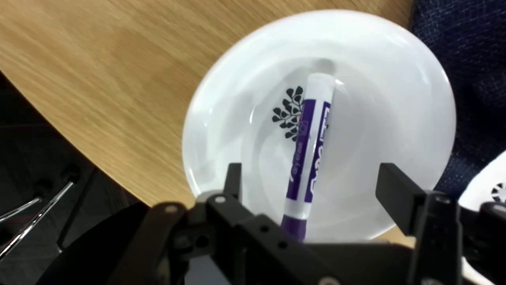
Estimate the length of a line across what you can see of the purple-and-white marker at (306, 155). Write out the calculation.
Actual size ≈ 1.5 cm
Endpoints: (294, 154), (320, 158)
Size in pixels = √((320 − 294)² + (158 − 154)²) = 26 px
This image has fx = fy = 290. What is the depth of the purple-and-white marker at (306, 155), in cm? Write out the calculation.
Depth = focal length × actual size / size in pixels = 290 × 1.5 / 26 = 16.7 cm
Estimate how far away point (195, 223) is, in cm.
11.3
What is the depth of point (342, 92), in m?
0.190
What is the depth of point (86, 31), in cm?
18.4
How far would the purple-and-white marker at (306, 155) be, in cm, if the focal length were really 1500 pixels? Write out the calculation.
Depth = focal length × actual size / size in pixels = 1500 × 1.5 / 26 = 86.5 cm
